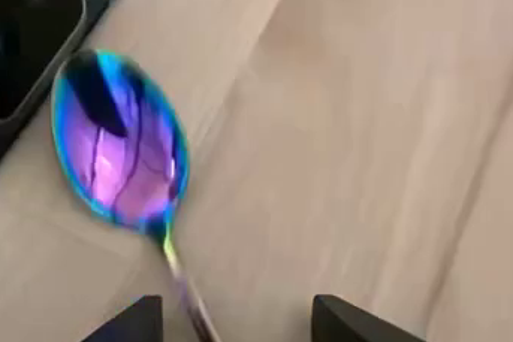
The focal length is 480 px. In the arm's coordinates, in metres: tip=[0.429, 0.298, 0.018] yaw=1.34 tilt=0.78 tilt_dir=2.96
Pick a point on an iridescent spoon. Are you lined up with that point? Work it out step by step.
Iridescent spoon: at (120, 148)
Spot straight below the gripper: (233, 321)
Gap right in the image ≈ -0.029 m
Gap up in the image ≈ 0.044 m
Image right, in the arm's axes = (cos(yaw), sin(yaw)) = (cos(1.34), sin(1.34)) = (0.229, 0.973)
Image up, in the arm's axes = (-sin(yaw), cos(yaw)) = (-0.973, 0.229)
Move = gap right × image right + gap up × image up = -0.029 × (0.229, 0.973) + 0.044 × (-0.973, 0.229) = (-0.049, -0.018) m
Target = tip + move = (0.429, 0.298) + (-0.049, -0.018) = (0.380, 0.280) m
Distance to move = √((-0.049)² + (-0.018)²) = 0.052 m
Lined up (within 0.02 m)? 0.052 ≥ 0.02, so no
